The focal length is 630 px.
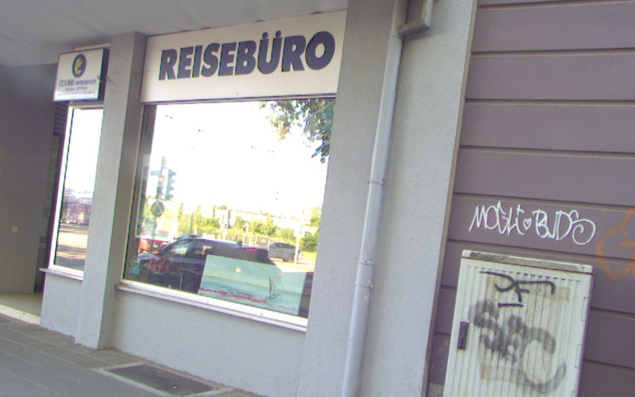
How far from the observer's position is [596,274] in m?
3.68

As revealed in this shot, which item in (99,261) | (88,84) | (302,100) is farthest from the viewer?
(88,84)

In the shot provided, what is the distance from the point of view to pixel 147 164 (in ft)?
21.6

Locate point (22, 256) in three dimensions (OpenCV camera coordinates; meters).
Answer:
(-4.31, 0.82, 9.11)

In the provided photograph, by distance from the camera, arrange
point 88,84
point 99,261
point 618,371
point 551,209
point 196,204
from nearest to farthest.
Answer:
point 618,371, point 551,209, point 99,261, point 88,84, point 196,204

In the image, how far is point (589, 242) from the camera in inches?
157

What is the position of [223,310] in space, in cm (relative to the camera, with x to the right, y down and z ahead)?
(-83, 96, 556)

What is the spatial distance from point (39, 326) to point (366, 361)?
4534mm

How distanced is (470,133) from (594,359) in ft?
5.29

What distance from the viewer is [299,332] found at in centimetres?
509

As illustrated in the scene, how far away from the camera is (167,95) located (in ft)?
20.9

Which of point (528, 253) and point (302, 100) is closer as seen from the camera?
point (528, 253)

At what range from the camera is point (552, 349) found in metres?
3.69

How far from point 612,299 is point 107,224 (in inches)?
187

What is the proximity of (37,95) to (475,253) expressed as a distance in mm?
7364

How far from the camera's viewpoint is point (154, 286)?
6520mm

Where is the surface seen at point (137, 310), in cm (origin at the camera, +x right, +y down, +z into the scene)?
(-182, 109, 629)

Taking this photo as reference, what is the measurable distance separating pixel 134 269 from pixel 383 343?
10.2ft

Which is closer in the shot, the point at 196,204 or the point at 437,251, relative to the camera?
the point at 437,251

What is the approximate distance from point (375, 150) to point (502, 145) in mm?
867

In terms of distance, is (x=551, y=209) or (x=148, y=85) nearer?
(x=551, y=209)

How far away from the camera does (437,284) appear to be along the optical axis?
169 inches

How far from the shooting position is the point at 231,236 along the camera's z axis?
412 inches
